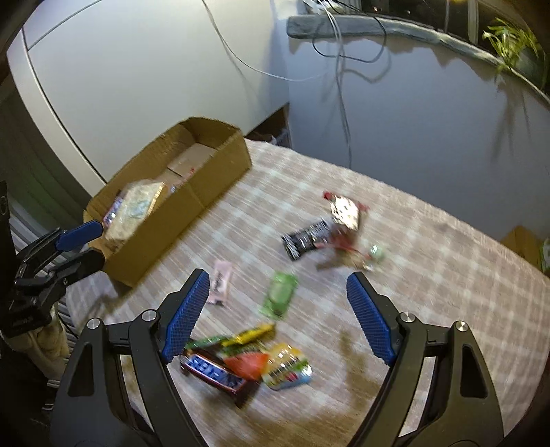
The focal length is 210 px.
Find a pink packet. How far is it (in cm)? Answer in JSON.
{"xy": [219, 281], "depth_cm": 21.6}
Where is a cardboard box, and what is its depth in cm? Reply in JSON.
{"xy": [178, 203], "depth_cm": 22.8}
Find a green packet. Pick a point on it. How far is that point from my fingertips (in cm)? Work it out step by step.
Where the fingertips would meet: pixel (278, 276), depth ≈ 12.9 cm
Green packet: pixel (279, 298), depth ≈ 19.2 cm
Forward = object depth − fingertip depth = 19.2 − 12.9 = 6.3 cm
Right of the fingertips ≈ 0.2 cm
Down from the fingertips ≈ 4.1 cm
Distance = √(forward² + right² + down²) = √(6.3² + 0.2² + 4.1²) = 7.5 cm
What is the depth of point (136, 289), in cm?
22.1
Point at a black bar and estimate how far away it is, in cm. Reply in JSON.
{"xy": [304, 239], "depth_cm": 21.9}
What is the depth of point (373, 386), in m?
0.128
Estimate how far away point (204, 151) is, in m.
0.357
